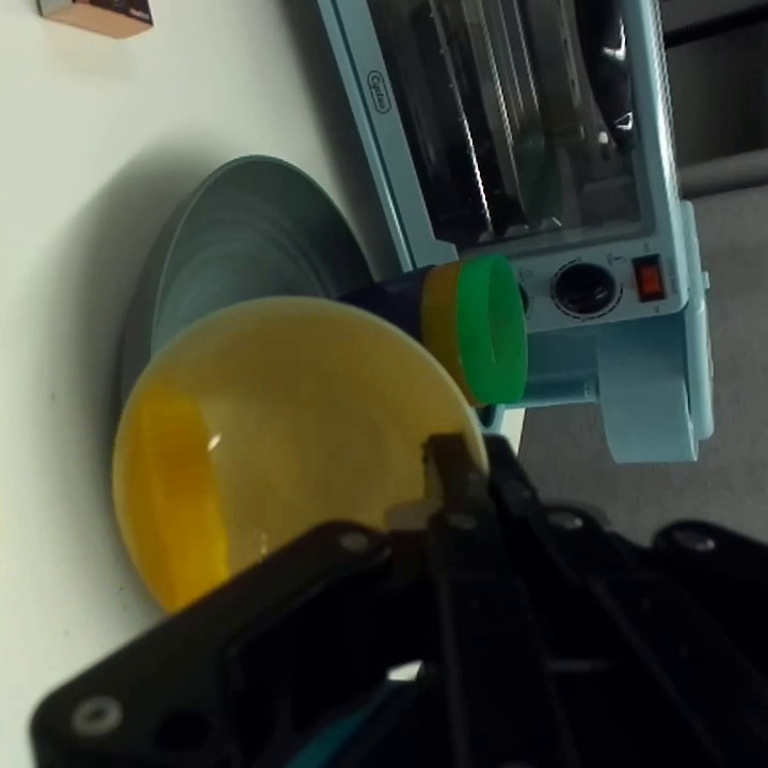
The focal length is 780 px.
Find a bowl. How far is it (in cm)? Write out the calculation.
Pixel: (290, 401)
Edges: (114, 494), (437, 362)
Apparent size = √((437 − 114)² + (494 − 362)²) = 349 px
Actual size ≈ 8.0 cm
Distance from the camera = focal length × actual size / apparent size = 780 × 8.0 / 349 = 17.9 cm
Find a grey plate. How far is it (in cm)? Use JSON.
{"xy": [257, 241], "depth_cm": 39.9}
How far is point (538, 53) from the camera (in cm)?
48.5
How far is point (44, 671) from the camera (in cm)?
26.5
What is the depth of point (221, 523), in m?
0.179
